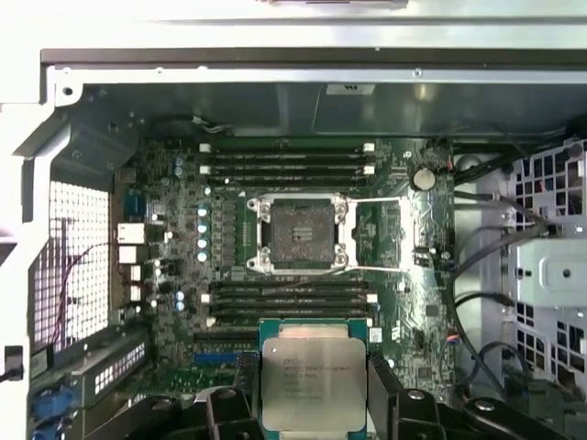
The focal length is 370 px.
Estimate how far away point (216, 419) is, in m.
0.093
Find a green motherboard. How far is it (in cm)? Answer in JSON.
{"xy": [204, 188], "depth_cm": 34.0}
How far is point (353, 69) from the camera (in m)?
0.193
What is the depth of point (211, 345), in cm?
33.8
